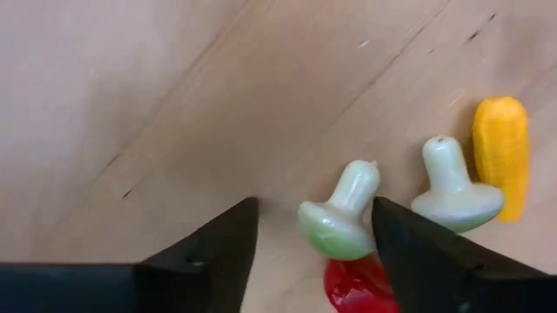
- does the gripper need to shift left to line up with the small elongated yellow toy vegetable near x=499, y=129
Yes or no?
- no
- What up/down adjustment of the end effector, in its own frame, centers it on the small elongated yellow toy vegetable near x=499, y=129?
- 3.2 cm up
